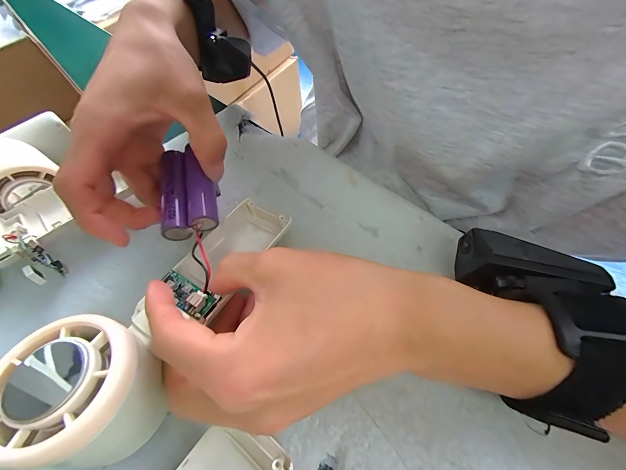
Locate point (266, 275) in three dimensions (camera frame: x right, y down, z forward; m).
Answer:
(-0.021, 0.018, 0.125)

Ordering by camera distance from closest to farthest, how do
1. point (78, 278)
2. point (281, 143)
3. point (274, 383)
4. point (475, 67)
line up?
point (274, 383) < point (475, 67) < point (78, 278) < point (281, 143)

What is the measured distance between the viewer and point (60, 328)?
0.127m

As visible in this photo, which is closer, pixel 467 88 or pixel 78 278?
pixel 467 88

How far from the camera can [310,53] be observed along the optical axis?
247mm

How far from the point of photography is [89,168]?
0.470 feet

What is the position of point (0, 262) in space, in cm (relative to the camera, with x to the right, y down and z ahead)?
(-19.8, 1.8, 17.9)

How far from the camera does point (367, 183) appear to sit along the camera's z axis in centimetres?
22.2

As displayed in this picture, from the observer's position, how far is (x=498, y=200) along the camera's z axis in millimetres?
201

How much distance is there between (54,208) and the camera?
0.685 ft

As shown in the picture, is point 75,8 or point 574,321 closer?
point 574,321

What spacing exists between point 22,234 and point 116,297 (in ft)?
0.265

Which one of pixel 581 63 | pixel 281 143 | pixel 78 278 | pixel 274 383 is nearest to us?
pixel 274 383

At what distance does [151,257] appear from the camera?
0.204 meters

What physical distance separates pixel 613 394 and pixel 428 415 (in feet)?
0.242

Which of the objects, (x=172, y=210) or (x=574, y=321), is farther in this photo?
(x=172, y=210)

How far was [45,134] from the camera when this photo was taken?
0.240 metres

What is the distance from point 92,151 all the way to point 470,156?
214 mm

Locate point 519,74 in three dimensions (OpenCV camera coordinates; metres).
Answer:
(0.107, -0.083, 0.145)

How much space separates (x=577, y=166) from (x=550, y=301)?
0.298 feet

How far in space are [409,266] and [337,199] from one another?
7.3 cm

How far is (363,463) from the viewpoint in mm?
138

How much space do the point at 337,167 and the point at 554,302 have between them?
162 mm
